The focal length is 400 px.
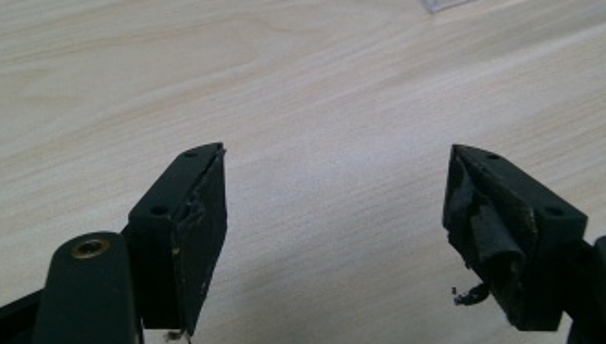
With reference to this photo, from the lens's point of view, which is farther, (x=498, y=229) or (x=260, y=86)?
(x=260, y=86)

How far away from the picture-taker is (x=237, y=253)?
5.08 inches

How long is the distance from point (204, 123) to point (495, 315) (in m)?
0.118

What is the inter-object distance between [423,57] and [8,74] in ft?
0.584

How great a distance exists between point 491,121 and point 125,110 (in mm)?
142

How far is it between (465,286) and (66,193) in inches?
5.41

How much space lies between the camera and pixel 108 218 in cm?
13.5

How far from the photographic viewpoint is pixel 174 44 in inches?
6.79

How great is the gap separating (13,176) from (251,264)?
9.5 cm

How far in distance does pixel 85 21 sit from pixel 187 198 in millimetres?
152

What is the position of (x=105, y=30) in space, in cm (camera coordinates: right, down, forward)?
(-9.1, -6.5, 17.8)

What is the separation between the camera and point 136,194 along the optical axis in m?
0.139

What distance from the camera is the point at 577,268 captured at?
0.223 feet

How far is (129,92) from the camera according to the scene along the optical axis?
0.527ft

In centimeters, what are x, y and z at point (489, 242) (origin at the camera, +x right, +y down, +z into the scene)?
(3.8, 1.4, 8.0)

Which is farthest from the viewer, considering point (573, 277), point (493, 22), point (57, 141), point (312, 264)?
point (493, 22)

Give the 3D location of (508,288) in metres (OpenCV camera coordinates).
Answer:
(0.039, 0.022, 0.077)

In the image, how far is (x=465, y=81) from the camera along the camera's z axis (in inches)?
6.22

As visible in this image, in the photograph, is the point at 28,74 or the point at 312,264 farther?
the point at 28,74

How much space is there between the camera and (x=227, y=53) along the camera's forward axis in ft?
0.553

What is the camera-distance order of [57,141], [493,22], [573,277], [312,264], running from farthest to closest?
1. [493,22]
2. [57,141]
3. [312,264]
4. [573,277]

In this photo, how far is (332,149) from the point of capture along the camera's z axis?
0.477 ft

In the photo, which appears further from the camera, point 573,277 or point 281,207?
point 281,207
